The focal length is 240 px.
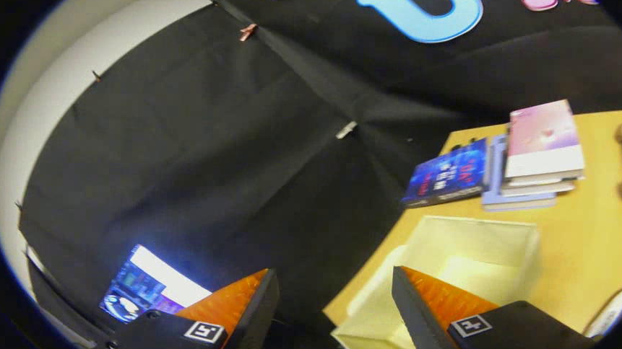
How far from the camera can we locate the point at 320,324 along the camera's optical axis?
931 millimetres

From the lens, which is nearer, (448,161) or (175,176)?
(448,161)

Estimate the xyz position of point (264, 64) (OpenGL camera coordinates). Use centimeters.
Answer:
(-23.2, 59.8, -100.3)

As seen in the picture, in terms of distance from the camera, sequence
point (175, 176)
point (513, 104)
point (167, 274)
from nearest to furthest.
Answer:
1. point (513, 104)
2. point (167, 274)
3. point (175, 176)

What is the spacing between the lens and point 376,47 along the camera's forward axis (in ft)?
2.252

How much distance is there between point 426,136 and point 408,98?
0.667ft

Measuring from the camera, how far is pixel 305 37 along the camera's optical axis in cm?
84.6

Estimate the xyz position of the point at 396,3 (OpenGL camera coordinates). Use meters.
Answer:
(0.224, 0.568, -0.473)

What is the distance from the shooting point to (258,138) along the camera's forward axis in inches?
37.82

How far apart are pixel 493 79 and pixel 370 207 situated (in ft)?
2.571

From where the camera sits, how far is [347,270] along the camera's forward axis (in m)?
0.983

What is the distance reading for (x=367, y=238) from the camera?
1.016m

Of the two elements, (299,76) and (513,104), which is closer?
(513,104)

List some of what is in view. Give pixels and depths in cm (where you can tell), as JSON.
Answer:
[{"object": "black cloth wall", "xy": [213, 147], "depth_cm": 90.6}, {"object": "storage box", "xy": [476, 277], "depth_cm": 31.4}, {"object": "lit screen", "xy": [152, 288]}, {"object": "blue-covered book", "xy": [448, 174], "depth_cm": 53.3}, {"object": "yellow-tan table", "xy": [596, 248]}]

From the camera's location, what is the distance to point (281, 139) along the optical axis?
988 millimetres

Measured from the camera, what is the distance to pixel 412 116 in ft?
2.770

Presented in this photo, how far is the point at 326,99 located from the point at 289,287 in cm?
98.4

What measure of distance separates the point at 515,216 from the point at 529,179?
0.339ft
